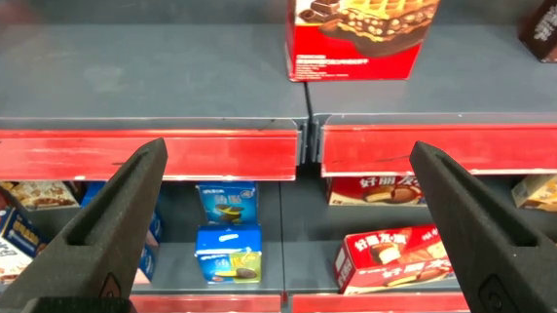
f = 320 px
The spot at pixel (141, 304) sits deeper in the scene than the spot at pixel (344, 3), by 31.5 centimeters.
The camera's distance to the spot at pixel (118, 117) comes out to 23.6 centimeters.
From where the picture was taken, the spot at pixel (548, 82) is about 26.6 centimeters away.
